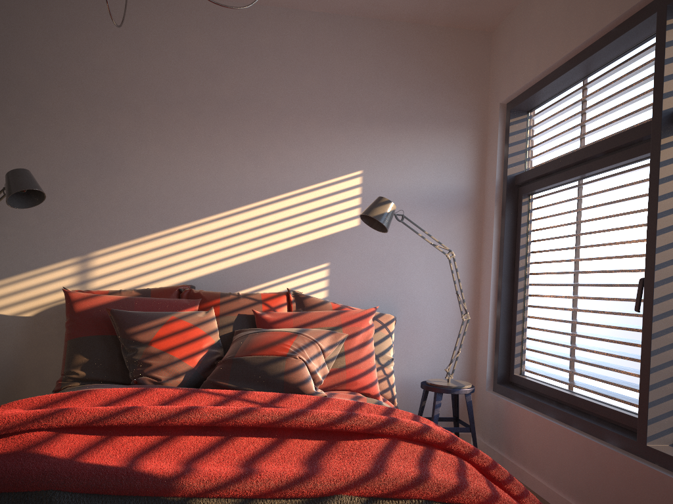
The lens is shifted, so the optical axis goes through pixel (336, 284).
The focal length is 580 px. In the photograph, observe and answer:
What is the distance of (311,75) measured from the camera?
3.92m

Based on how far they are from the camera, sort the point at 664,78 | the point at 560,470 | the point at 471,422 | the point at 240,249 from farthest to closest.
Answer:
1. the point at 240,249
2. the point at 471,422
3. the point at 560,470
4. the point at 664,78

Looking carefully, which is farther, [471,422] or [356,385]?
[471,422]

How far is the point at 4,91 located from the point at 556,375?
3.78 m

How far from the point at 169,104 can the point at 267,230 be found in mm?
1034

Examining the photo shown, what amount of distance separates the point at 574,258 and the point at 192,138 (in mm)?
2472

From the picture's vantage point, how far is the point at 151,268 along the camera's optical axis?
3.78 meters

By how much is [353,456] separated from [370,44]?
3.06 metres

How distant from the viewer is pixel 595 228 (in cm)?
304

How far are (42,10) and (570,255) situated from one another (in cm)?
356

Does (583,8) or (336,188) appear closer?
(583,8)

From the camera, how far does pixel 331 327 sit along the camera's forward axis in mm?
3305

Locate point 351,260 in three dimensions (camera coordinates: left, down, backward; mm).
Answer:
(-101, -162, -3964)

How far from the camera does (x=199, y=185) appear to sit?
3.82 m

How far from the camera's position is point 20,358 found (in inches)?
144

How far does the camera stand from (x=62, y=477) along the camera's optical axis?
160 cm

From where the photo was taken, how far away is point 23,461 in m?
1.64

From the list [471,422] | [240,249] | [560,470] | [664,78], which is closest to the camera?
[664,78]

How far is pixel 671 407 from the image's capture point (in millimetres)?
2407

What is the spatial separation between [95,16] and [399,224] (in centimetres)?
238

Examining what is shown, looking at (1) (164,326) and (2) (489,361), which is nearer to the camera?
(1) (164,326)

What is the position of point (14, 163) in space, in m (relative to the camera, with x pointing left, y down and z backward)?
(2.02, -0.76, -3.65)

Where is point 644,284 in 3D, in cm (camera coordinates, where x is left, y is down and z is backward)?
(-130, 0, -245)
